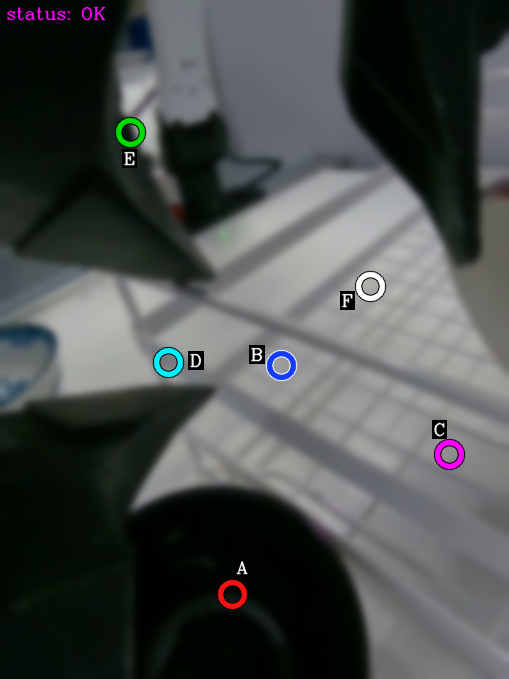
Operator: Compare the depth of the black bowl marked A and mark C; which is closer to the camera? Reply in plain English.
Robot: Closer: the black bowl marked A
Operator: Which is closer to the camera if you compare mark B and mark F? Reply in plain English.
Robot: Mark B is nearer the lens.
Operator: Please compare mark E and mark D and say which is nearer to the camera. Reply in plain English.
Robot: Mark E.
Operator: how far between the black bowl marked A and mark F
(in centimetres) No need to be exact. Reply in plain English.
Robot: Around 29 centimetres, point to point.
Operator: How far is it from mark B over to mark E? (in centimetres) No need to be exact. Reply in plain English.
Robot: ~26 centimetres
